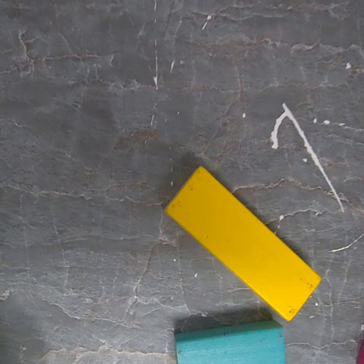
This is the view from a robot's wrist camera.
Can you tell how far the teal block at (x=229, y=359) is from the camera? about 0.192 meters
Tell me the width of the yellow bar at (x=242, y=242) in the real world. about 0.030 meters
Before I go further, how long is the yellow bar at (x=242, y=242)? about 0.091 meters
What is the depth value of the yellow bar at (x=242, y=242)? about 0.192 meters
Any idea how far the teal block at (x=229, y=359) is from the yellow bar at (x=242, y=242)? about 0.061 meters
